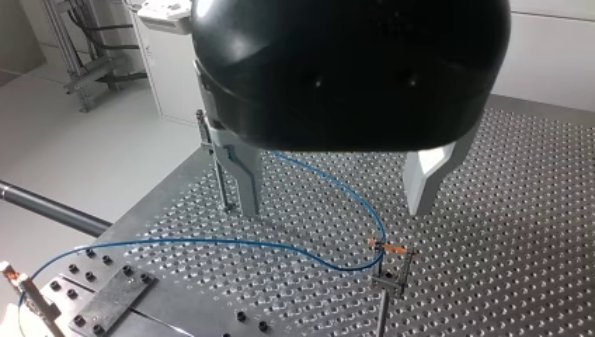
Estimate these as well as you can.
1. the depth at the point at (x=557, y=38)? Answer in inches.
46.6 inches.
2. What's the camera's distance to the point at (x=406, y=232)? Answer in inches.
23.6 inches.
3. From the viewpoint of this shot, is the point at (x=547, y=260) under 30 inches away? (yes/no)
Yes.
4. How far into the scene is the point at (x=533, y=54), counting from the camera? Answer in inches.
48.6 inches.
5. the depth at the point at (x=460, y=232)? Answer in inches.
23.6 inches.
